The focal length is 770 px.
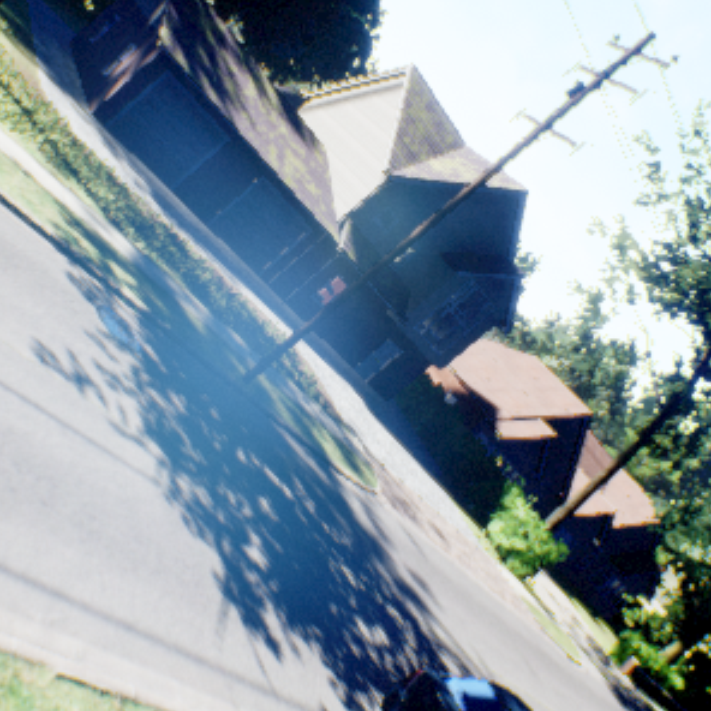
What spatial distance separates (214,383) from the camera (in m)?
16.3

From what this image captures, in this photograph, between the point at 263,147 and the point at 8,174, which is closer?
the point at 8,174

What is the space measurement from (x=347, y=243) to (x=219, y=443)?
1860 centimetres

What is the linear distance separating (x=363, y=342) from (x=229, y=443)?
2198cm

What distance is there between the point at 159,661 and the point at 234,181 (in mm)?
23112

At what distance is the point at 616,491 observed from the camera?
5633 cm

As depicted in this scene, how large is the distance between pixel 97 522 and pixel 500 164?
39.4ft

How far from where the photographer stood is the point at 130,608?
8.27 m

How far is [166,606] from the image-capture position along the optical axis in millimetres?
8896

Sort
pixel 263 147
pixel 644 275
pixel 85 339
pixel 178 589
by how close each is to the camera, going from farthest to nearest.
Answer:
pixel 644 275, pixel 263 147, pixel 85 339, pixel 178 589

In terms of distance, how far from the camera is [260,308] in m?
27.0

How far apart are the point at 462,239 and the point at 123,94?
16.3m

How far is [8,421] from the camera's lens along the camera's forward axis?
337 inches

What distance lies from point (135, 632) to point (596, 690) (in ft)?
89.8

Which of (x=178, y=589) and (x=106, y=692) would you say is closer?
(x=106, y=692)

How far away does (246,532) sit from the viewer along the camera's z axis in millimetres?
12246

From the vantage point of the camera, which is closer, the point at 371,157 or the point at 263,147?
the point at 263,147

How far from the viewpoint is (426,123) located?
3452 cm

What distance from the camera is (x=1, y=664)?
6094mm

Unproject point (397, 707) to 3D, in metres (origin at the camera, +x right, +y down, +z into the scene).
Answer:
(0.55, 4.71, 11.11)

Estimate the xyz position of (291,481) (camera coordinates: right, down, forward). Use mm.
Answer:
(-1331, 2495, 16105)

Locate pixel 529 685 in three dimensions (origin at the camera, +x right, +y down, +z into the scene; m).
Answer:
(4.58, 8.61, 21.75)

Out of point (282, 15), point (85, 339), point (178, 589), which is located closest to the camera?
point (178, 589)
